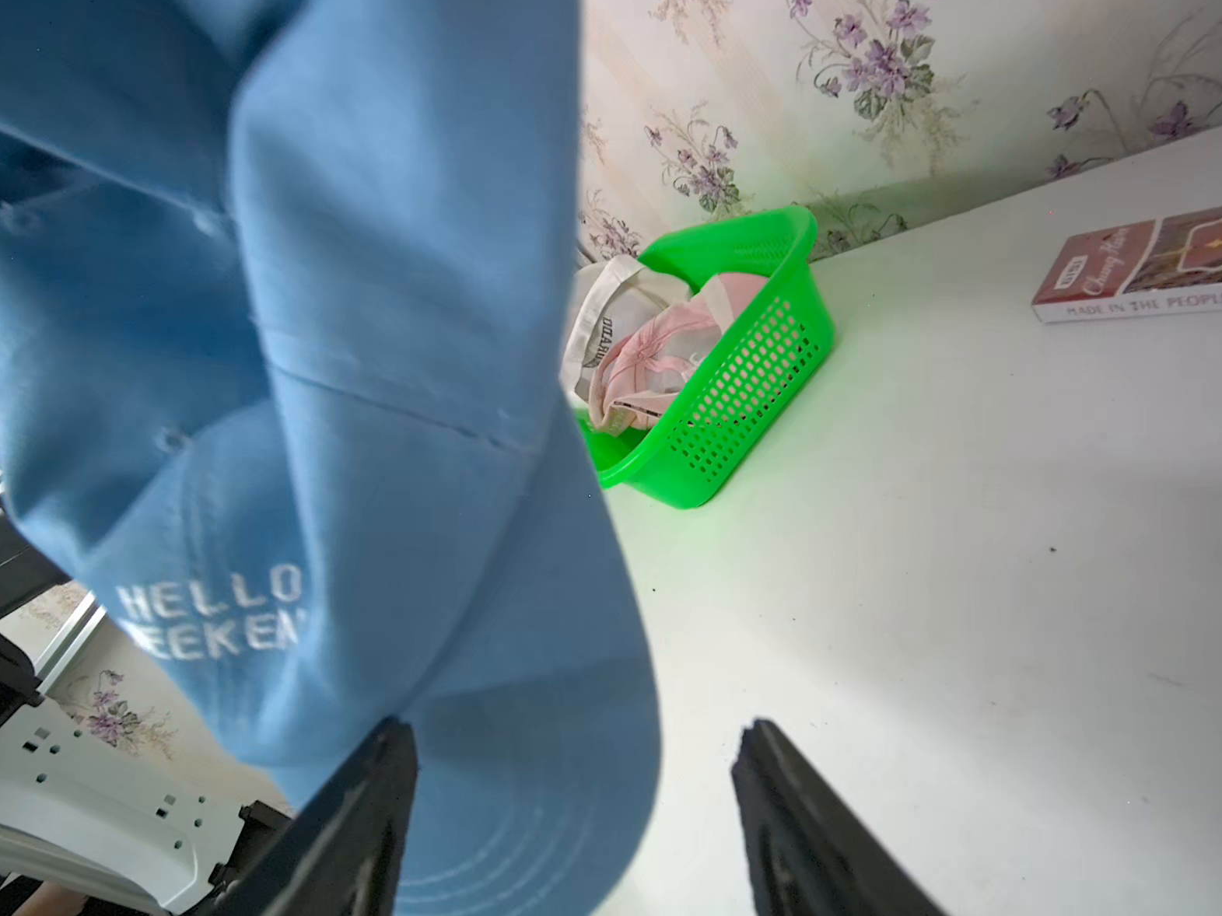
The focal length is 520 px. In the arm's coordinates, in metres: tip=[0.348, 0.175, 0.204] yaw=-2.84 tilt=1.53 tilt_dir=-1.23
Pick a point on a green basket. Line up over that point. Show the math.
Green basket: pixel (676, 459)
Spot straight below the gripper: (567, 746)
Error right in the image ~ -0.031 m, after correcting for the viewing angle (in raw pixels, the point is right of the landing spot)
Error up in the image ~ 0.294 m
Image right, in the arm's axes = (cos(yaw), sin(yaw)) = (cos(-2.84), sin(-2.84)) = (-0.955, -0.297)
Image up, in the arm's axes = (-sin(yaw), cos(yaw)) = (0.297, -0.955)
Move = error right * image right + error up * image up = -0.031 * (-0.955, -0.297) + 0.294 * (0.297, -0.955) = (0.117, -0.272) m
Goal = tip + move = (0.348, 0.175) + (0.117, -0.272) = (0.465, -0.097) m
Distance to move = sqrt(0.117**2 + (-0.272)**2) = 0.296 m
Lined up before moving (within 0.02 m)? 0.296 >= 0.02, so no
